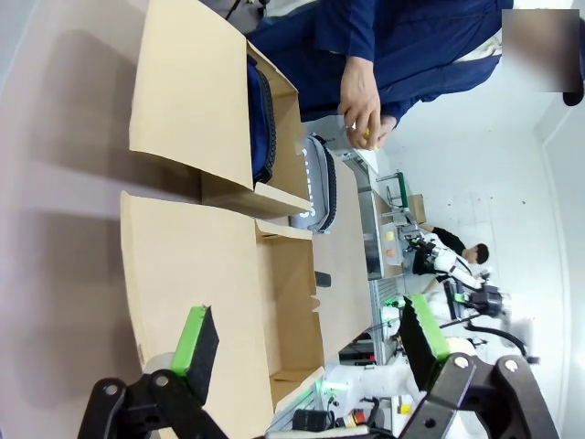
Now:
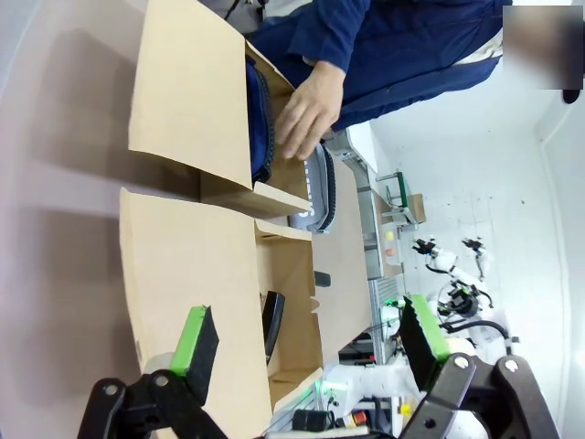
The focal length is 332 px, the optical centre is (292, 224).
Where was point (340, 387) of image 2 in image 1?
[340, 387]
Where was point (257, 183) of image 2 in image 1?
[258, 183]
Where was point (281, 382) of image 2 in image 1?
[283, 381]
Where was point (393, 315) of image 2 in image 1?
[393, 315]
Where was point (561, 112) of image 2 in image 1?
[562, 114]
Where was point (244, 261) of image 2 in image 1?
[245, 261]
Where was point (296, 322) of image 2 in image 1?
[297, 322]
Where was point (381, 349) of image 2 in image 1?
[381, 349]
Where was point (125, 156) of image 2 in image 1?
[126, 157]
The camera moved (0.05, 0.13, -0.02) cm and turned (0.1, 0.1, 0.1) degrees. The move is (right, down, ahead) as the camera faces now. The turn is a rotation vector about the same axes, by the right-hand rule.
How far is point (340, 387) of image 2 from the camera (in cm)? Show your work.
In image 1: (340, 387)
Lens distortion: too large to triangulate
Estimated depth ≈ 98.1 cm
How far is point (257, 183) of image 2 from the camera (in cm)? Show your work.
In image 1: (258, 183)
Lens distortion: small
Corrected for the turn = (258, 183) rotated by (-0.1, -0.1, -0.1) degrees = (257, 184)
Disparity in y = 184 − 183 = 1 px, too small to triangulate
Estimated depth ≈ 41.6 cm
